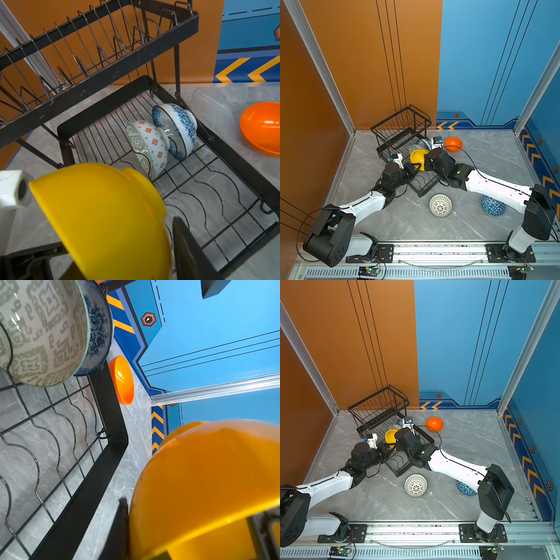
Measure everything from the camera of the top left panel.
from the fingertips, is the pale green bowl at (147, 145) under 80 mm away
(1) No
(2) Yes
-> 1
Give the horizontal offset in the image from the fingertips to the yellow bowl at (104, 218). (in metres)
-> 0.016 m left
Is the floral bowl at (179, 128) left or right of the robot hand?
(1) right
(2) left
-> 1
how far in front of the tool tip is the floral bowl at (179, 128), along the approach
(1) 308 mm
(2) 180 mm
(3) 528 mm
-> 2
